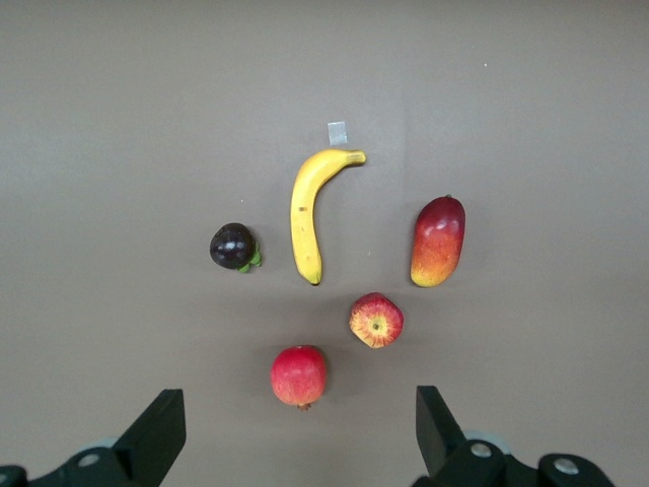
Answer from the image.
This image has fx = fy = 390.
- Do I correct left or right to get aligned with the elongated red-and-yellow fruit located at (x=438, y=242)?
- From what I can see, right.
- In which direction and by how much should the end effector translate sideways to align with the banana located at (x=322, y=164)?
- Best guess: 0.4 centimetres to the right.
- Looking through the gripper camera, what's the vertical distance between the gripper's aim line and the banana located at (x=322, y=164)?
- Estimate: 13.9 centimetres up.
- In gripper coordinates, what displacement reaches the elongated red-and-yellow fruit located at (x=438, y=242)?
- You'd move 14.8 centimetres to the right, 3.9 centimetres up and 33.2 centimetres forward.
